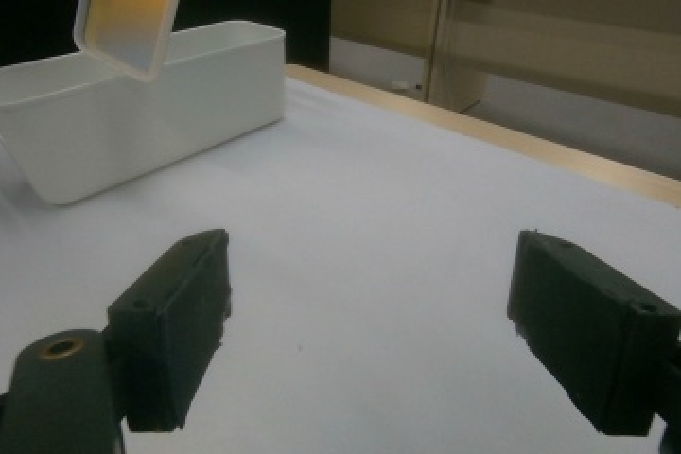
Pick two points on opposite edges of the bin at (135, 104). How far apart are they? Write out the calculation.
True size ≈ 25.4 cm
Opposite edges: (3, 141), (283, 84)
Size in pixels = √((283 − 3)² + (141 − 84)²) = 286 px
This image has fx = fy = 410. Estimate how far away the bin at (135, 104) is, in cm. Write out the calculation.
Depth = focal length × true size / size in pixels = 410 × 25.4 / 286 = 36.4 cm
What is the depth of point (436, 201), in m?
0.351
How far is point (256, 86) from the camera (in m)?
0.424
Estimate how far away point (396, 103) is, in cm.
58.5
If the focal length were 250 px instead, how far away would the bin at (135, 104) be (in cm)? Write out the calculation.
Depth = focal length × true size / size in pixels = 250 × 25.4 / 286 = 22.2 cm
